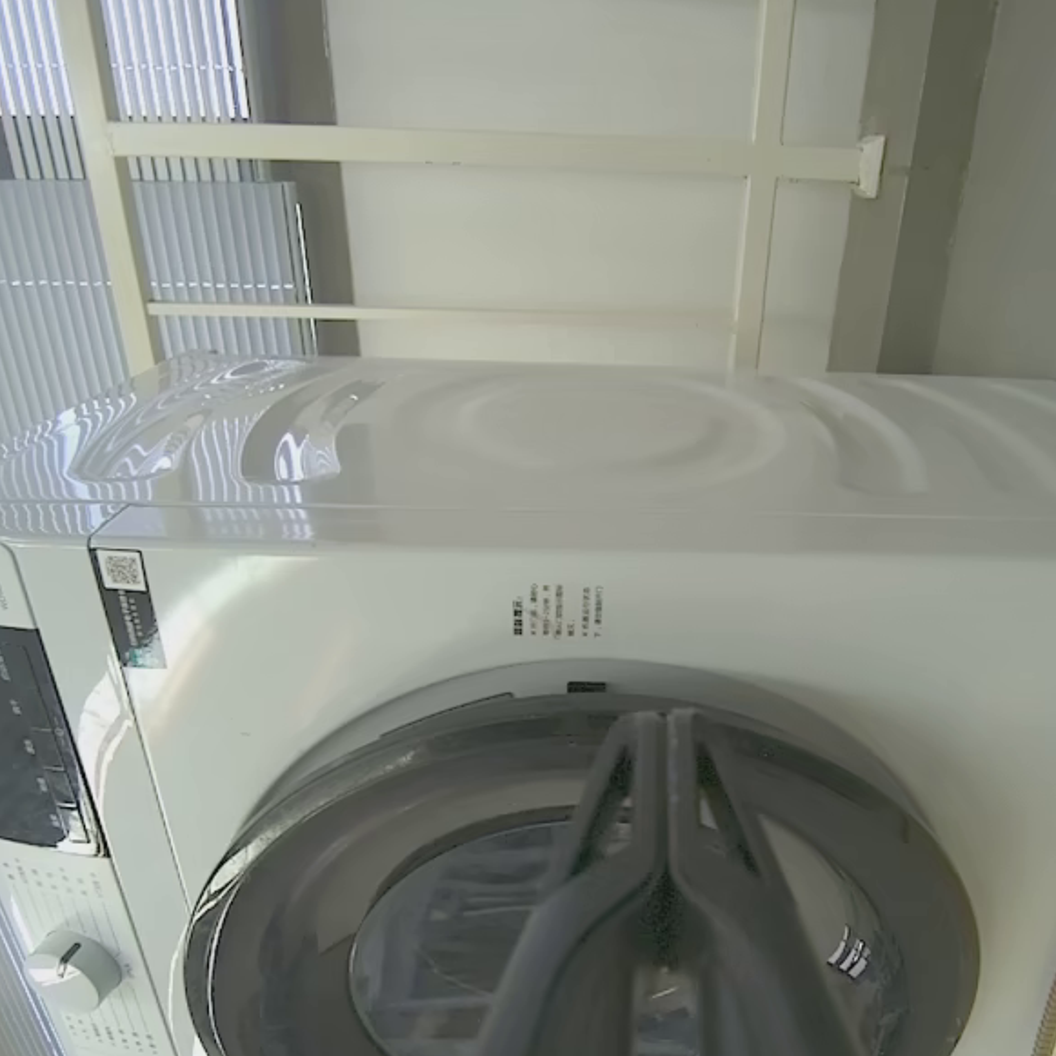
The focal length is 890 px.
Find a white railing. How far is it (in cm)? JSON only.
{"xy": [755, 157], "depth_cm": 99.2}
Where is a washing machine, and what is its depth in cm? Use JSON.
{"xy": [295, 602], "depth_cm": 42.9}
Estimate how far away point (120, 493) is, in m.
0.466
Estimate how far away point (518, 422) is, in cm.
58.0
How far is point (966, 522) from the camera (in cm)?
45.6
